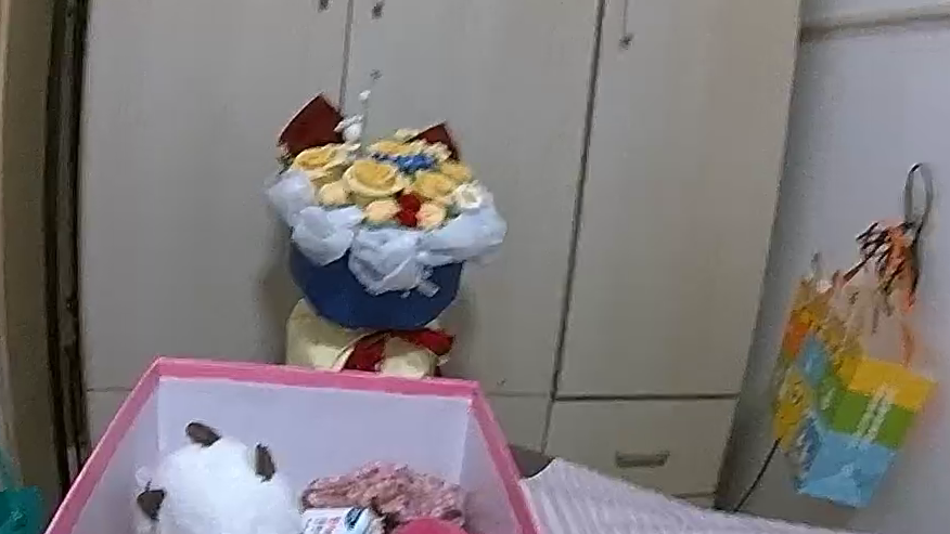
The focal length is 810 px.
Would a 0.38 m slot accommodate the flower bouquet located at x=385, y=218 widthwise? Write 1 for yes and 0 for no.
1
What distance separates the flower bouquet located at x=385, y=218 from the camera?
81.3 cm
